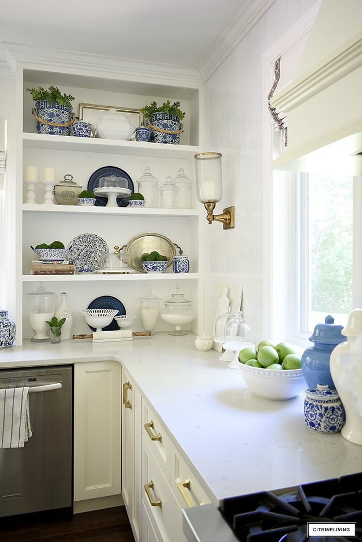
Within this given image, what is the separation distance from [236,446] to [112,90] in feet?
8.40

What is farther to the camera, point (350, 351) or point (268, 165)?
point (268, 165)

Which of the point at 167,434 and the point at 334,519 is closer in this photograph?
the point at 334,519

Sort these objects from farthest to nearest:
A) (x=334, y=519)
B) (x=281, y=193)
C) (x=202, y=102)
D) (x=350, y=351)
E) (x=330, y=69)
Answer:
1. (x=202, y=102)
2. (x=281, y=193)
3. (x=350, y=351)
4. (x=330, y=69)
5. (x=334, y=519)

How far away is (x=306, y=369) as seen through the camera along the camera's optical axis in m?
1.39

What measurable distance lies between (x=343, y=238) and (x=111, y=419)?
155 cm

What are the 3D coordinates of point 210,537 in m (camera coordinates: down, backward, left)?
(0.52, -0.82, -0.06)

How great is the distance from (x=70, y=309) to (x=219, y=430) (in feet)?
5.87

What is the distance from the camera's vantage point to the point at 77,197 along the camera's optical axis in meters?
2.77

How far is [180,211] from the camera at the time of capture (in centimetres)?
285

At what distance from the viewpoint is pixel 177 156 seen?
305 centimetres

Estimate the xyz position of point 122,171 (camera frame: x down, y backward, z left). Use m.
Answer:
(-0.70, -2.96, 0.41)

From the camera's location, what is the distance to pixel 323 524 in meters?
0.83

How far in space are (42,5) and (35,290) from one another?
1.64 metres

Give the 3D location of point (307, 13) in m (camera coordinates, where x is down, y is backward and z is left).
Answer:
(-1.03, -1.69, -0.51)

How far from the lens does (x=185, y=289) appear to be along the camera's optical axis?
3.12 meters

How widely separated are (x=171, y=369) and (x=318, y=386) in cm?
87

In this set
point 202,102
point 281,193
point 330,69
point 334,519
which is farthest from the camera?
point 202,102

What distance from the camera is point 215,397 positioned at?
5.28 ft

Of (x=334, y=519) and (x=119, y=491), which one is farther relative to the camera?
(x=119, y=491)

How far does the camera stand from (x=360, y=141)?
3.31 ft

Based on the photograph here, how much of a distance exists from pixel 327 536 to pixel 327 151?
34.1 inches

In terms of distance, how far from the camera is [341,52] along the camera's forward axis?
0.96 m
